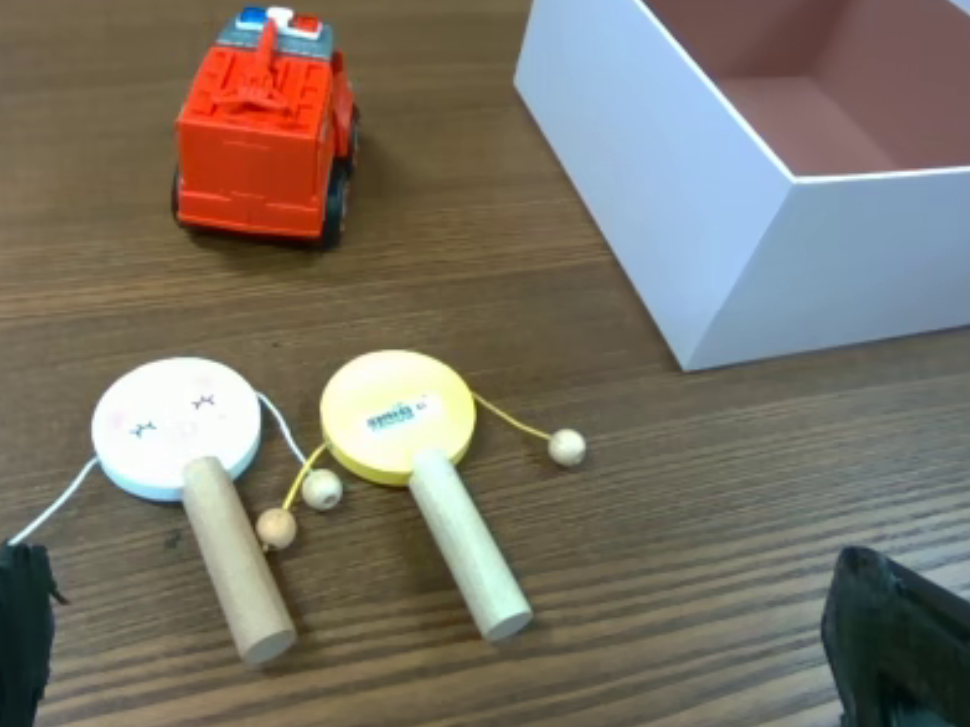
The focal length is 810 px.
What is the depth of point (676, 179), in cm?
28.8
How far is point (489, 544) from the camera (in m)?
0.228
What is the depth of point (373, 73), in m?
0.408
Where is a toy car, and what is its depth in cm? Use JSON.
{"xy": [269, 122], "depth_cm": 26.0}
